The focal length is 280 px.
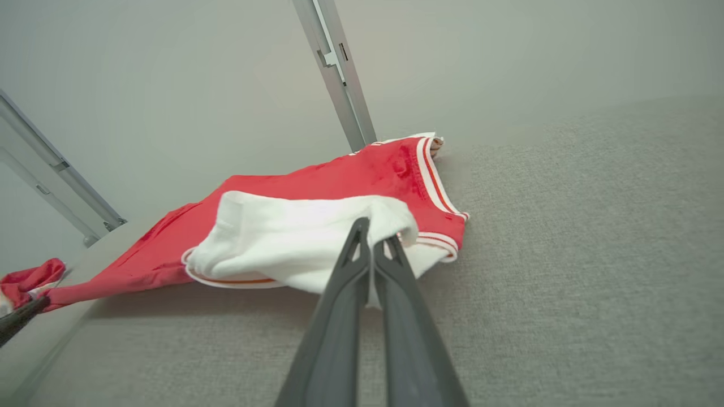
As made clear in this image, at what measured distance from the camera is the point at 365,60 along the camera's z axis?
59.0 centimetres

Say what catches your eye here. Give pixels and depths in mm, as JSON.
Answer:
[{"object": "pale wall", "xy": [509, 56], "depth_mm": 540}]

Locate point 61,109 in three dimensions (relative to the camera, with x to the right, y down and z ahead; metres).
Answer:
(-0.910, -0.281, 0.797)

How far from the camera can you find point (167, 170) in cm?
87.6

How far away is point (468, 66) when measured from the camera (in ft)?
1.846

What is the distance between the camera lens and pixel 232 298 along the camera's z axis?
9.75 inches

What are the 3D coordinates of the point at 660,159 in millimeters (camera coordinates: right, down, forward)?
(251, -37, 225)

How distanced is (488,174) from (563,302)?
0.486 ft

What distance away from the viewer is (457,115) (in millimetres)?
625

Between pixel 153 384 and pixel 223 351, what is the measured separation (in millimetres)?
61

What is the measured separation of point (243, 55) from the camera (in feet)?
2.073

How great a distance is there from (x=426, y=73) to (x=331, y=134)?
26.9 cm

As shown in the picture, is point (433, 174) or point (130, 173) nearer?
point (433, 174)

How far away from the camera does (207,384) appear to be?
19.1 cm

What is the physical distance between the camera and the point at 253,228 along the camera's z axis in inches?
5.66

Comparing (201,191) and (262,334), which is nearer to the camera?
(262,334)

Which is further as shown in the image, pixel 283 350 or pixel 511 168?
pixel 511 168

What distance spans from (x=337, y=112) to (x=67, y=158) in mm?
982
